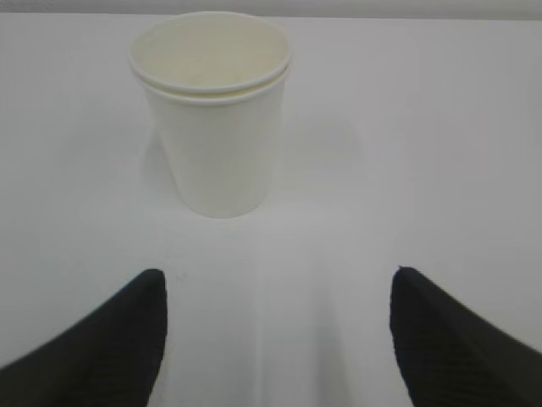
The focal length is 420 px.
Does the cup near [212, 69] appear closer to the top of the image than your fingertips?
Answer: yes
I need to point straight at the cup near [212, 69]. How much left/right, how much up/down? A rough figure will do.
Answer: 0.03 metres left, then 0.05 metres up
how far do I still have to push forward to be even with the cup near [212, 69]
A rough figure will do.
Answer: about 0.12 metres
